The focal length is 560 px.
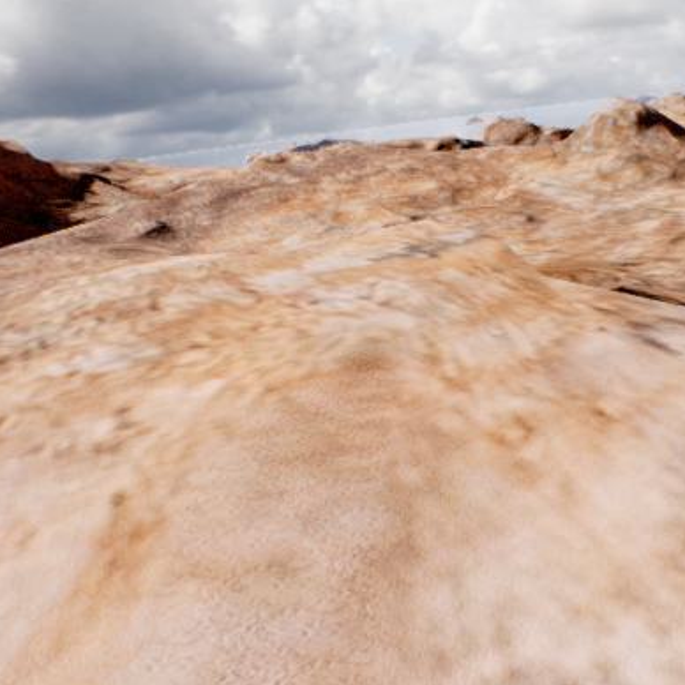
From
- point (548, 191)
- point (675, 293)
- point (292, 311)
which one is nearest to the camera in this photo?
point (292, 311)

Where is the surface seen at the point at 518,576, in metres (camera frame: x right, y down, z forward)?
(0.80, 1.05, 2.65)

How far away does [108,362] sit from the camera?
5210 millimetres

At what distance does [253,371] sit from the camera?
4.65 metres

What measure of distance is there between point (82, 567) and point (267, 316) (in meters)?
3.34

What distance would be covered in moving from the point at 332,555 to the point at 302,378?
174cm

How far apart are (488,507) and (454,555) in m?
0.37

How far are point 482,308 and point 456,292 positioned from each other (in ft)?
1.66

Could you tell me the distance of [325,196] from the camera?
59.3 feet

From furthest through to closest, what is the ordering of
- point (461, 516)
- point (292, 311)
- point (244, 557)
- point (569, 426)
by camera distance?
point (292, 311), point (569, 426), point (461, 516), point (244, 557)

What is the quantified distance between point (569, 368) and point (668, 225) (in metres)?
6.44

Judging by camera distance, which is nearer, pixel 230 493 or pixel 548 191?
pixel 230 493

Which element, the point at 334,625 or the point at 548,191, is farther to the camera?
the point at 548,191

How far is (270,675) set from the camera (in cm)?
233

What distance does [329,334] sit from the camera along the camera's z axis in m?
5.25

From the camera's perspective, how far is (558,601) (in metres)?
2.51

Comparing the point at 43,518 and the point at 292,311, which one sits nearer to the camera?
the point at 43,518

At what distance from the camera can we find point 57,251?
41.0ft

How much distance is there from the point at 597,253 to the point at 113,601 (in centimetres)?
933

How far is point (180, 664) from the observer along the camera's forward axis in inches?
92.9

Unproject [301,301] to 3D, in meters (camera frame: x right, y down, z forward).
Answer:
(-0.45, -0.48, 6.25)

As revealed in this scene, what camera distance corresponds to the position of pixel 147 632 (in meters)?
2.48

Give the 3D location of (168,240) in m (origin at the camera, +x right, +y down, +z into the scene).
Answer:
(-4.55, -2.71, 14.72)
